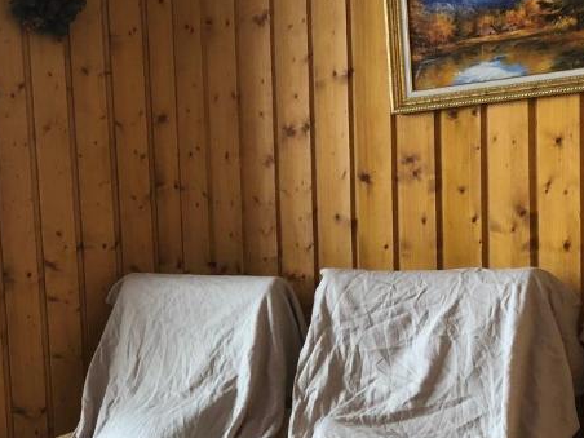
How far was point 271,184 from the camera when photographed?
140 inches

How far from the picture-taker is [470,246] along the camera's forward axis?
3.18m

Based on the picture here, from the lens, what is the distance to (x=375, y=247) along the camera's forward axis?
335 centimetres

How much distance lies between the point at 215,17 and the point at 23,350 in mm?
1248

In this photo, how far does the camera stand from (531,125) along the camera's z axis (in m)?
3.09

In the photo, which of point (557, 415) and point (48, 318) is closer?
point (557, 415)

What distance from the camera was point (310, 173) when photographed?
3468 mm

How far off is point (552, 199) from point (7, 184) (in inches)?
62.5

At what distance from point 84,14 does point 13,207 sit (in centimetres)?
67

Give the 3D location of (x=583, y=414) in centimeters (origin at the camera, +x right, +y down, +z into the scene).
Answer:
(72, 49, 281)

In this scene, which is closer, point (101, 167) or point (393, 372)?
point (393, 372)

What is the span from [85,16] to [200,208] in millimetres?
727

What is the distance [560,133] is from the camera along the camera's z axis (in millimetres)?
3050

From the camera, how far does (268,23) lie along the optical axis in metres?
3.54

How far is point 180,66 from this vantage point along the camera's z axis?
370 centimetres

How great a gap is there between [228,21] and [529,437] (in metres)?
1.68

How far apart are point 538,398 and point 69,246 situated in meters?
1.56

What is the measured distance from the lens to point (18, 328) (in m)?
3.34

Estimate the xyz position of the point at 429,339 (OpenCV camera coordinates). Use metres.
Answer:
(0.35, 0.31, 2.87)

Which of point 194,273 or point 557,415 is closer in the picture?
point 557,415

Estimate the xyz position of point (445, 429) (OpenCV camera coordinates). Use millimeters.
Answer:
(379, 524, 2758)
